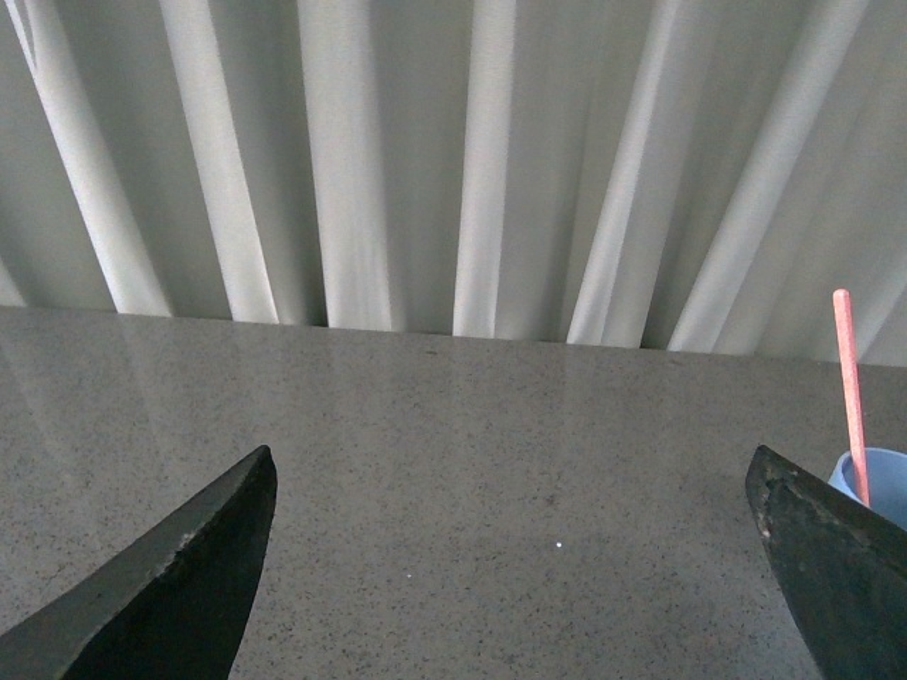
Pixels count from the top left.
Could you estimate how far the blue cup is from the fingertips of the gripper?
A. 0.18m
B. 0.09m
C. 0.39m

C

